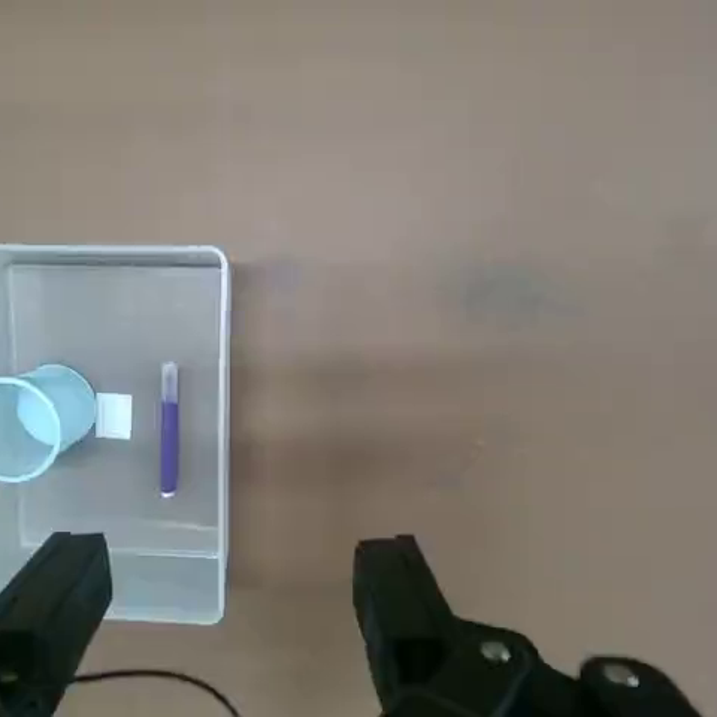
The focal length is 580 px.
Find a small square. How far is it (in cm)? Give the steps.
Position in the image: (114, 416)
Edge pixels: (114, 393), (114, 438)
Span in pixels = 438 − 393 = 45 px
True span ≈ 4.5 cm
Distance from the camera = focal length × true span / span in pixels = 580 × 4.5 / 45 = 58.0 cm
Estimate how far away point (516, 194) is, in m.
0.535
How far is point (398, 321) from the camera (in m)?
0.555
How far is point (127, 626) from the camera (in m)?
0.610
